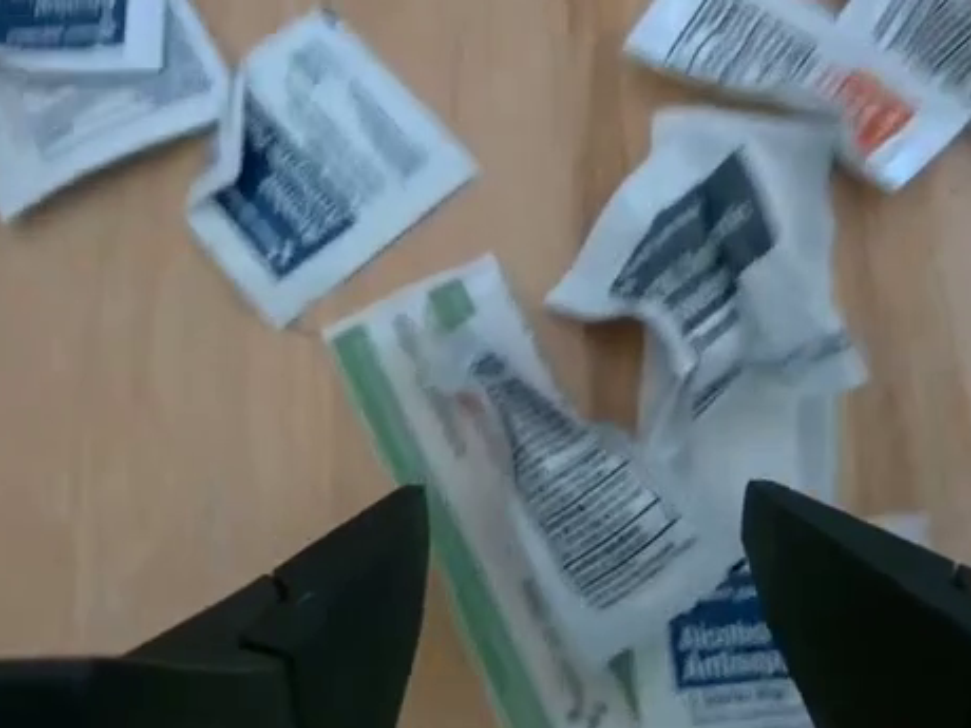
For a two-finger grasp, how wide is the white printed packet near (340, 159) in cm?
5.0 cm
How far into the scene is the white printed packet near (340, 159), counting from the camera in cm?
13.2 cm
